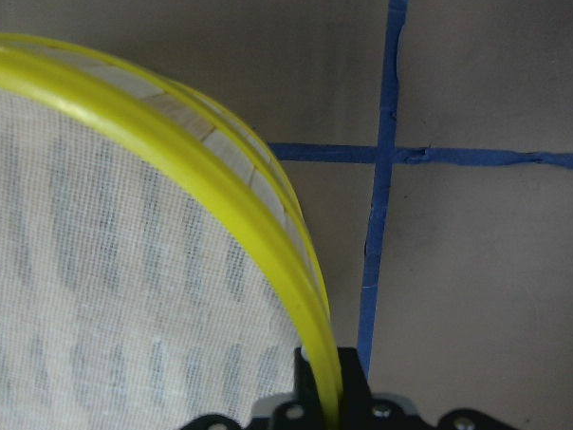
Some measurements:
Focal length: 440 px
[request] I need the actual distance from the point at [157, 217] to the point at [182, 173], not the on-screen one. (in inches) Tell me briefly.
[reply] They're about 2.2 in apart.
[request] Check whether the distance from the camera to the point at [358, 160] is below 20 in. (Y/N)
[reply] Y.
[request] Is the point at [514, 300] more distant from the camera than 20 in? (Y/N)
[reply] N.
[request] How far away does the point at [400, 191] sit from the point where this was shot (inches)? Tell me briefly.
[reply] Roughly 10.3 in from the viewpoint.
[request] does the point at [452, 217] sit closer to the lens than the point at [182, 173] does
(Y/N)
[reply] N.
